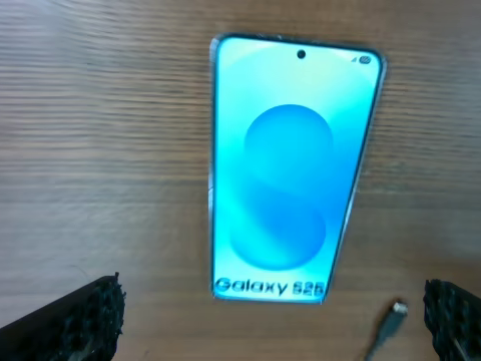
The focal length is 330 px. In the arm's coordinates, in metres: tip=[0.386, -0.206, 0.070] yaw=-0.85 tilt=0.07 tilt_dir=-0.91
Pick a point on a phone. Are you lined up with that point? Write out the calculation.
Phone: pixel (285, 171)
Where the gripper would land: (268, 185)
Gap right in the image ~ 0.007 m
Gap up in the image ~ 0.007 m
Image right, in the arm's axes = (cos(yaw), sin(yaw)) = (cos(-0.85), sin(-0.85)) = (0.660, -0.751)
Image up, in the arm's axes = (-sin(yaw), cos(yaw)) = (0.751, 0.660)
Move = gap right * image right + gap up * image up = 0.007 * (0.660, -0.751) + 0.007 * (0.751, 0.660) = (0.010, -0.001) m
Target = tip + move = (0.386, -0.206) + (0.010, -0.001) = (0.396, -0.207) m
Length of the move = sqrt(0.010**2 + (-0.001)**2) = 0.010 m
Lined up (within 0.02 m)? 0.010 < 0.02, so yes
